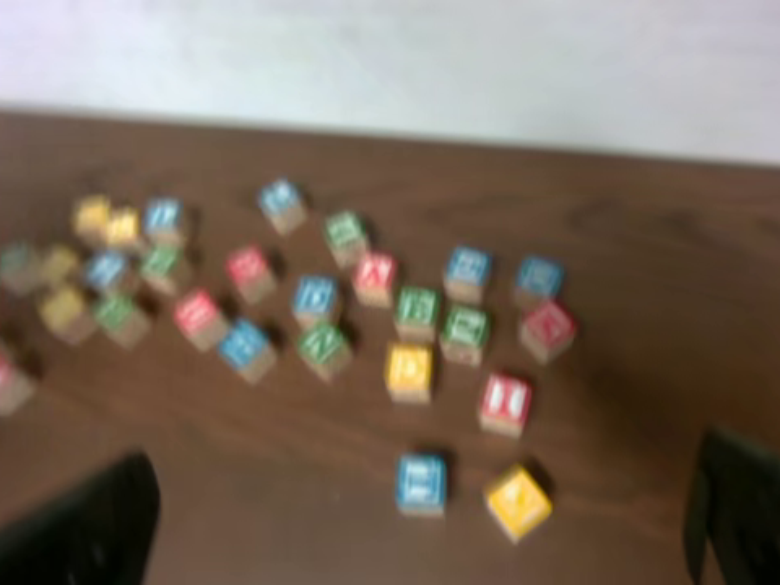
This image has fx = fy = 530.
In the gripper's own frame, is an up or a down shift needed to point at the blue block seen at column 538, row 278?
down
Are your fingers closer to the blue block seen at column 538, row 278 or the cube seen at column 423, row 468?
the cube
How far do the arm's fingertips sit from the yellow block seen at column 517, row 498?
~27.5 cm
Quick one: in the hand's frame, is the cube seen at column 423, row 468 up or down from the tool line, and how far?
down: 18.7 cm
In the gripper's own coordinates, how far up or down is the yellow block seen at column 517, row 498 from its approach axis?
down: 19.4 cm
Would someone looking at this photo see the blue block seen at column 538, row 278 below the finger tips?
no
